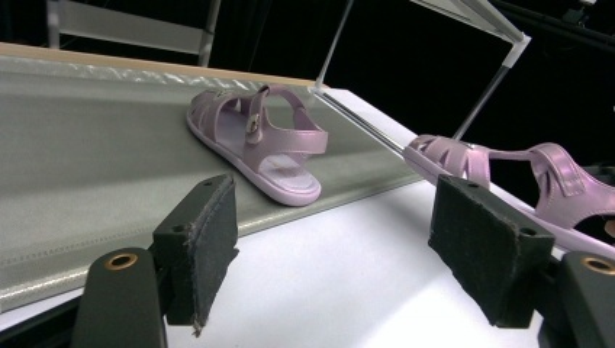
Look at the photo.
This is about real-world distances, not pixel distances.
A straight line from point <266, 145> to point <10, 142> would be 17 cm long.
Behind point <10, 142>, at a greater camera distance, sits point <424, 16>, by 107 cm.
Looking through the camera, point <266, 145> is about 24 cm away.
